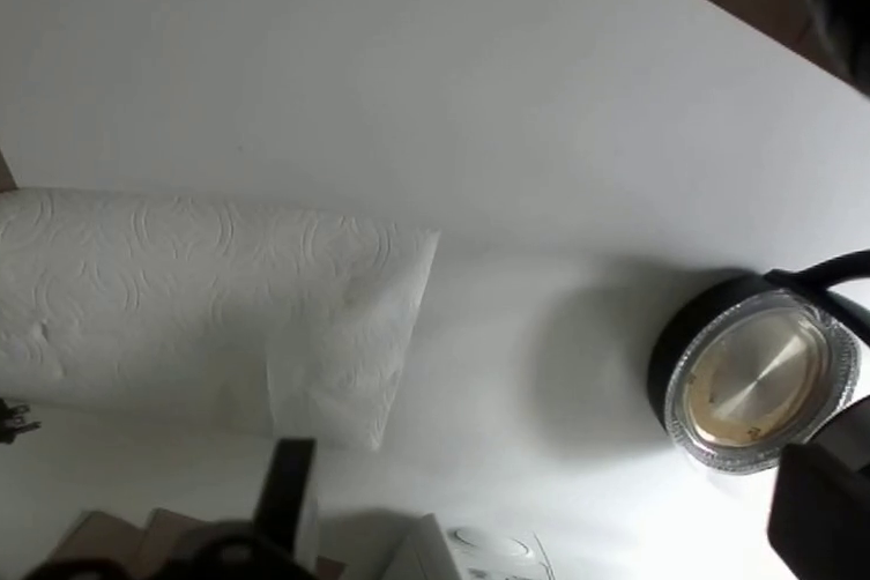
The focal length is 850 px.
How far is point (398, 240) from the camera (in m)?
0.570
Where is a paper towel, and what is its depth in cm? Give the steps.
Pixel: (188, 303)
Endpoints: (186, 420), (218, 199)
Size in the image = sqrt((218 - 186)**2 + (420 - 199)**2) = 223 px
Physical size ~ 15.6 cm
Distance = focal length * physical size / size in the image = 850 * 15.6 / 223 = 59.5 cm
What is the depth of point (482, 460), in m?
0.677
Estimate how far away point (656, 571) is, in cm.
77.3
